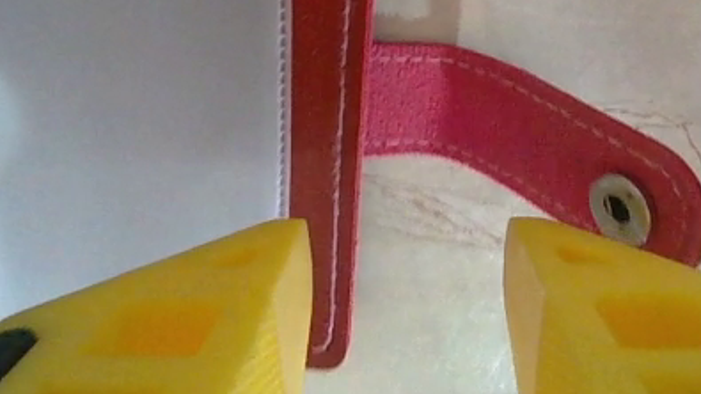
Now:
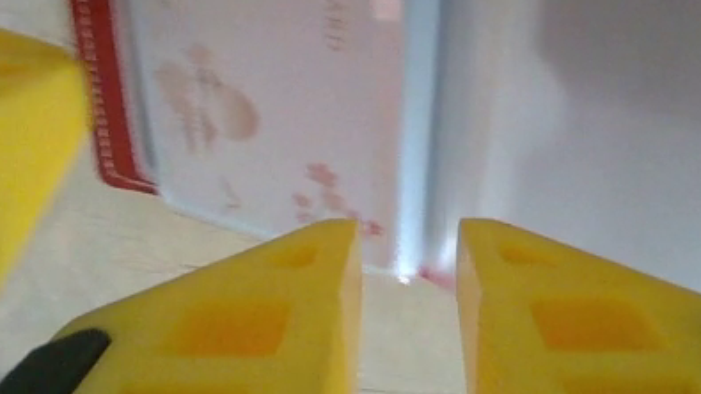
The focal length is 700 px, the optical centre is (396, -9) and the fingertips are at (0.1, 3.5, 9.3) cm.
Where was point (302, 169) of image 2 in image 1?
out of view
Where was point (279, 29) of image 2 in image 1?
out of view
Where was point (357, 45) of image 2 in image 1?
out of view
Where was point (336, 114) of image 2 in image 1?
out of view
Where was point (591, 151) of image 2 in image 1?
[61, 147]
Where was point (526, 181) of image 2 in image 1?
[8, 201]
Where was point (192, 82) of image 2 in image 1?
out of view
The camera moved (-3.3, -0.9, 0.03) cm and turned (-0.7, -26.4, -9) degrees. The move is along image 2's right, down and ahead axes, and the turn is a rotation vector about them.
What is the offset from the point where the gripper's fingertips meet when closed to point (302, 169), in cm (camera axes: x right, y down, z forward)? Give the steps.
In image 1: out of view, so can't triangulate
Depth ≈ 14.3 cm
Right of the camera = (x - centre x) * depth / focal length = (302 - 396) * 14.3 / 700 = -1.9 cm
Down from the camera = (y - centre y) * depth / focal length = (169 - (-9)) * 14.3 / 700 = 3.6 cm
From the fingertips = (right, down, depth) - fingertips = (-1.9, 3.6, 14.3) - (0.1, 3.5, 9.3) = (-2.0, 0.1, 5.0) cm
Between the fingers? no
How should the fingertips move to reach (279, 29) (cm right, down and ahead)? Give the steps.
In image 1: out of view, so can't triangulate
Depth ≈ 13.1 cm
Right of the camera = (x - centre x) * depth / focal length = (279 - 396) * 13.1 / 700 = -2.2 cm
Down from the camera = (y - centre y) * depth / focal length = (29 - (-9)) * 13.1 / 700 = 0.7 cm
From the fingertips = (right, down, depth) - fingertips = (-2.2, 0.7, 13.1) - (0.1, 3.5, 9.3) = (-2.3, -2.8, 3.8) cm
Between the fingers? no
